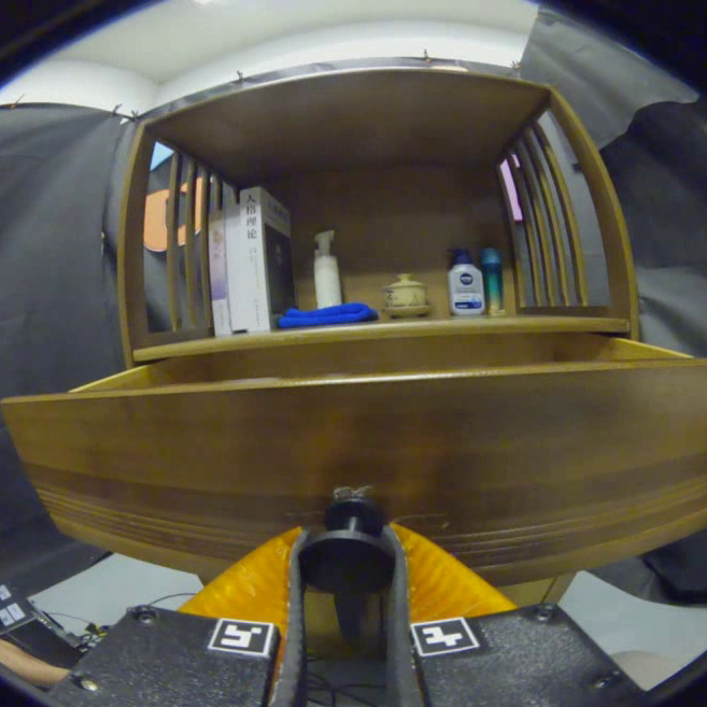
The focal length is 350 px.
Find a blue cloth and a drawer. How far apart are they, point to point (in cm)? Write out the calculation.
Blue cloth: at (349, 313), depth ~ 48.8 cm
Drawer: at (540, 444), depth ~ 13.1 cm
Difference across the image ~ 17.7 cm
Depth difference = 48.8 - 13.1 = 35.7 cm
Total distance = sqrt(difference across the image**2 + depth difference**2) = sqrt(17.7**2 + 35.7**2) = 39.8 cm
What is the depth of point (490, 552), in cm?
14.6
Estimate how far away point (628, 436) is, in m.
0.125
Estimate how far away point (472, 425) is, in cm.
13.2
